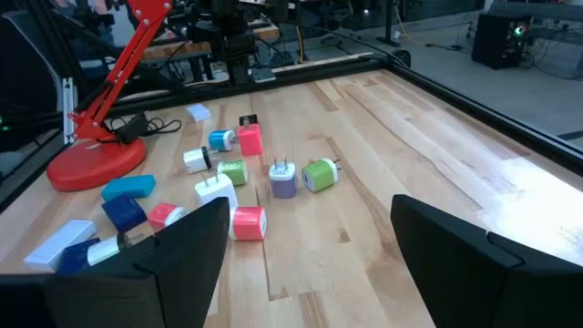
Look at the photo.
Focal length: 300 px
Next: depth of the spot at (77, 48) minus depth of the spot at (168, 138). Reply in plain English.
=> By about 15.6 cm.
Camera distance of the spot at (305, 109)? Reply in plain English.
=> Its depth is about 59.0 cm.
How much more remote from the camera is the spot at (443, 124) than the spot at (246, 303)? Reply in plain English.
=> The spot at (443, 124) sits 21.6 cm further back.
Which is further into the scene, the spot at (443, 96) or the spot at (375, 249)? Reply in plain English.
=> My answer is the spot at (443, 96).
In the actual world, the spot at (246, 303) is how far from the spot at (443, 124)? Reply in plain English.
=> Best guess: 39.6 cm.
How far does the spot at (443, 96) sit from the spot at (77, 48)? Reply in plain English.
=> ~83.3 cm
